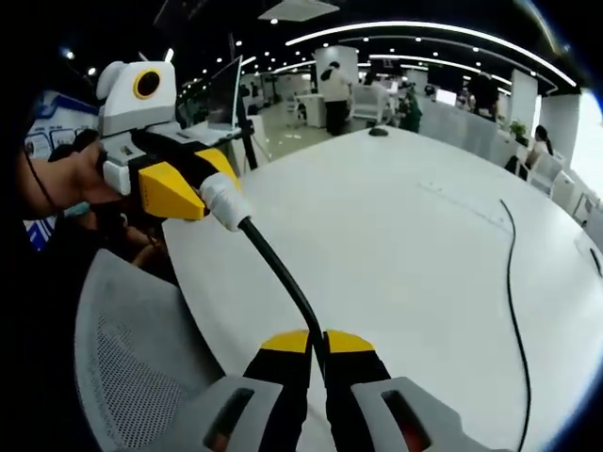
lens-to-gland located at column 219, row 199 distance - 9.2 cm
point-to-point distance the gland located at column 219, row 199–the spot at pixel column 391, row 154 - 69.8 cm
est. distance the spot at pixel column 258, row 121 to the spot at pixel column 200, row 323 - 199.2 cm
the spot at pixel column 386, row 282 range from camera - 27.4 cm
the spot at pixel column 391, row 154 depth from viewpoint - 64.0 cm
